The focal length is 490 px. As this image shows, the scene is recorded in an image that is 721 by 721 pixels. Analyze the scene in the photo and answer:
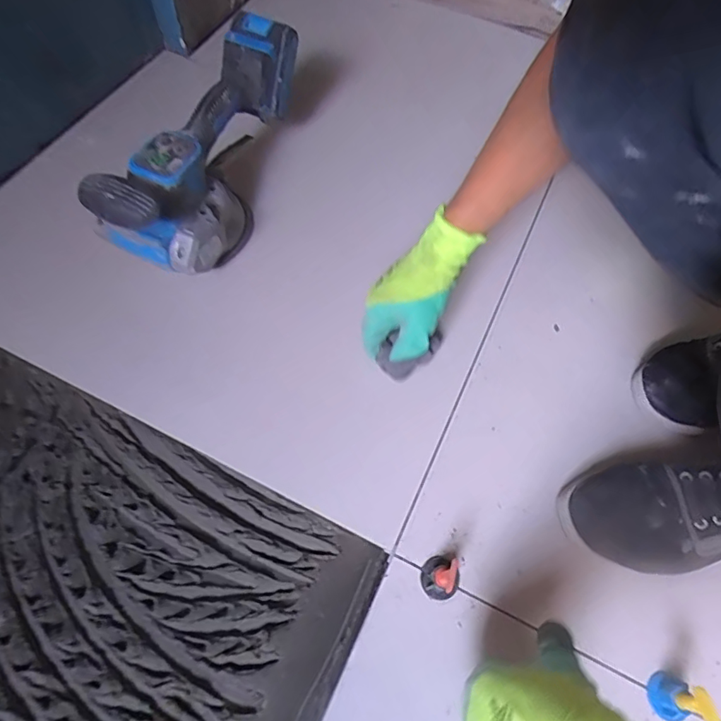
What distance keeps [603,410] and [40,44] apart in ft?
2.52

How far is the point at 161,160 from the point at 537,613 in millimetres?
546

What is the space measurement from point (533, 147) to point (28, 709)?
59.1 cm

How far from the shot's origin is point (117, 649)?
39.9cm

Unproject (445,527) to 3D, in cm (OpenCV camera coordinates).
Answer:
(7.9, 15.5, 45.0)

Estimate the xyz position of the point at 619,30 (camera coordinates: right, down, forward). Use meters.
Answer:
(0.112, -0.143, 0.210)

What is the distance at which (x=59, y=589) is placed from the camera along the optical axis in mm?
416

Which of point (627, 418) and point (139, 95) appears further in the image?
point (139, 95)

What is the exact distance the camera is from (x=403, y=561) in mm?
433

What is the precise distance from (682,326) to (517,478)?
0.28 metres

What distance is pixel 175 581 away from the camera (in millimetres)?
425

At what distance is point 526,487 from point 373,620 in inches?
7.54

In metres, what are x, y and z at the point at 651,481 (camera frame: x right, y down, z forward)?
(0.258, 0.107, 0.430)

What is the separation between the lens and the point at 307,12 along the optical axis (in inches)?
29.09

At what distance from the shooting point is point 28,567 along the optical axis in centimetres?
42.2

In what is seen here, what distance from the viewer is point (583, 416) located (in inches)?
20.26

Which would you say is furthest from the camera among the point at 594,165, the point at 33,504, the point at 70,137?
the point at 70,137

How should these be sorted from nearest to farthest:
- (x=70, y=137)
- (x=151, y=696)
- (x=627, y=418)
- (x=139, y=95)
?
(x=151, y=696)
(x=627, y=418)
(x=70, y=137)
(x=139, y=95)

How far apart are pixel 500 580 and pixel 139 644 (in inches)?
12.28

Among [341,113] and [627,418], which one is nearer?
[627,418]

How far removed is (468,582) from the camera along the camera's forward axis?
1.403 feet

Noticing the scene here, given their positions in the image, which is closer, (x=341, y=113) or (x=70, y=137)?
(x=70, y=137)

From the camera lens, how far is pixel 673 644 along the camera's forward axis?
0.42 metres
